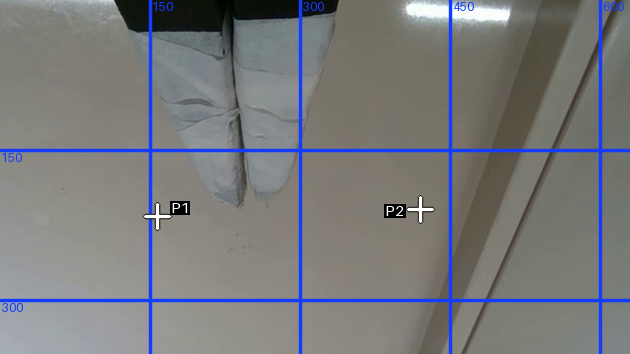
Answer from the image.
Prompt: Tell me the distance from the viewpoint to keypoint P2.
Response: 30.5 centimetres.

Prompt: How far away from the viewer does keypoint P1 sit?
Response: 29.5 centimetres.

